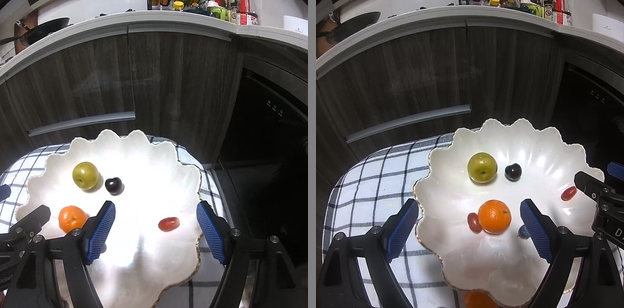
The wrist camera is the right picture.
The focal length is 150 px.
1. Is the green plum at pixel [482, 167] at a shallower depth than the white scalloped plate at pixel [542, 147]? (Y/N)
Y
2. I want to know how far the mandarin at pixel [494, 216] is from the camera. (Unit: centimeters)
approximately 16 cm
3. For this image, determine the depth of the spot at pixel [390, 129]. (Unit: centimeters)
approximately 53 cm
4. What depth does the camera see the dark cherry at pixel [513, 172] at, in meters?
approximately 0.23 m
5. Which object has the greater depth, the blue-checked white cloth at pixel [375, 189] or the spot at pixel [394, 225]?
the blue-checked white cloth at pixel [375, 189]
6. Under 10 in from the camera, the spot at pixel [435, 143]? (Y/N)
N
